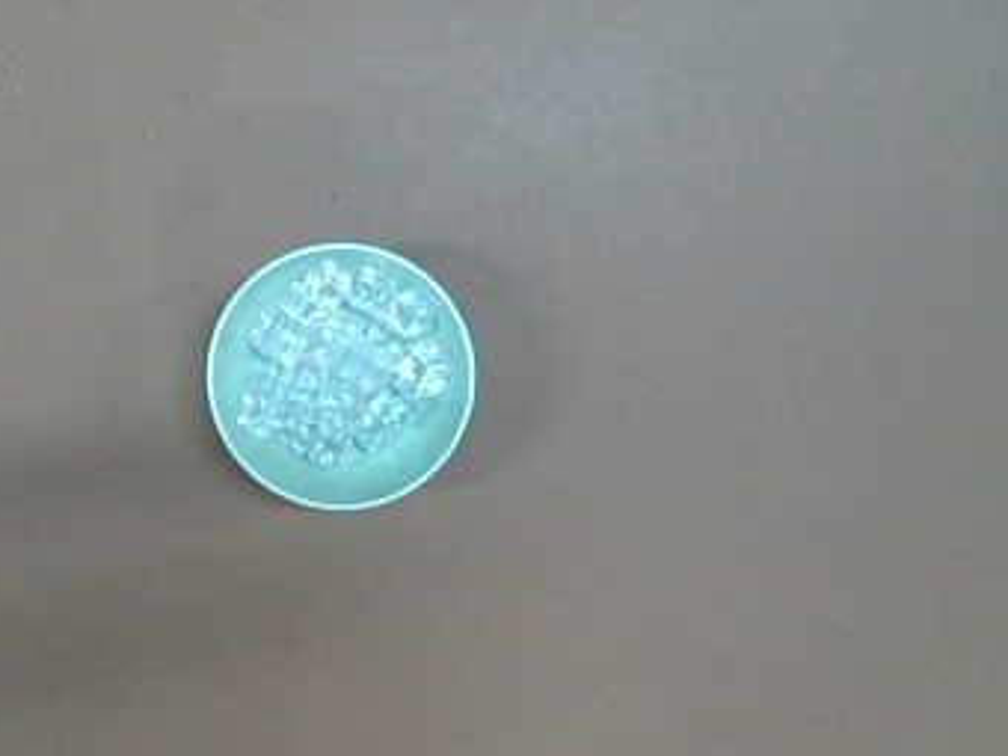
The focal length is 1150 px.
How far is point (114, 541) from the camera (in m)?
0.64
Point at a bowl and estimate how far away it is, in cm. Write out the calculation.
Pixel: (241, 434)
Opposite edges: (206, 378), (475, 378)
Size in the image = 475 - 206 = 269 px
True size: about 13.6 cm
Depth = focal length * true size / size in the image = 1150 * 13.6 / 269 = 58.1 cm
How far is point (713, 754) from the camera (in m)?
0.66
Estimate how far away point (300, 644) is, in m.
0.65
